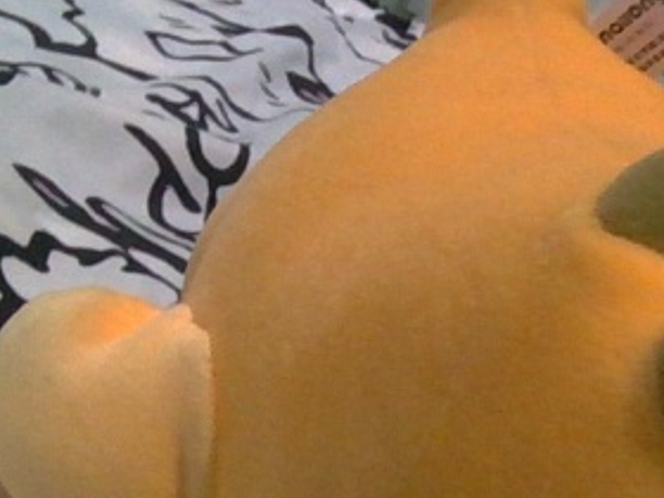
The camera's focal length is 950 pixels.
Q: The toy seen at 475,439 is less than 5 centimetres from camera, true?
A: no
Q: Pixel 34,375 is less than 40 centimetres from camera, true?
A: yes
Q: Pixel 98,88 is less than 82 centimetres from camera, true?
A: yes
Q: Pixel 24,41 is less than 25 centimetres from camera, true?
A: no
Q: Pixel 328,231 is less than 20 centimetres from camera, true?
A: yes
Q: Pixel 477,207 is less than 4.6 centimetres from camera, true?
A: no
